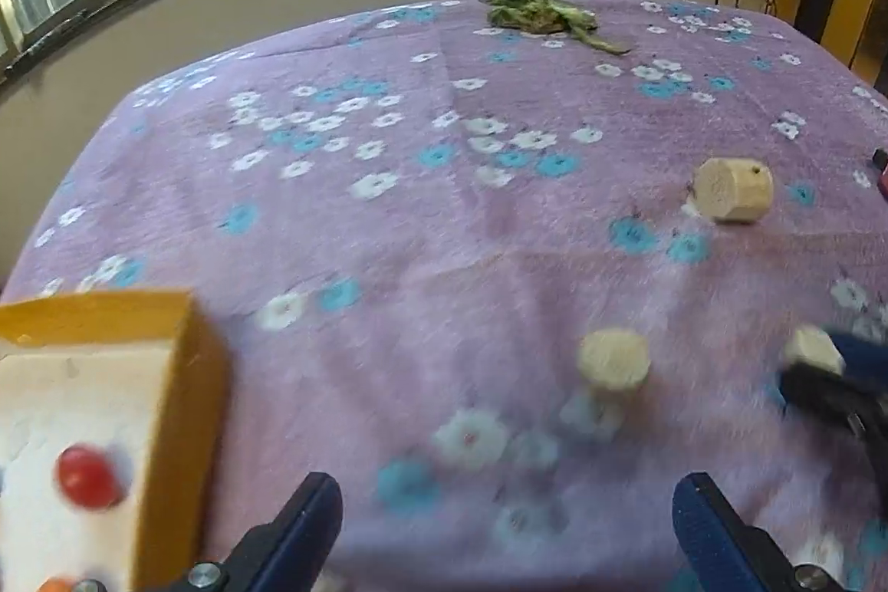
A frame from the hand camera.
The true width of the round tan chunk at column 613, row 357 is 2.6 cm.
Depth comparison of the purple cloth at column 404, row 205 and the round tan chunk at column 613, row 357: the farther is the purple cloth.
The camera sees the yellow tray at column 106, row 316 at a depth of 16.7 cm.
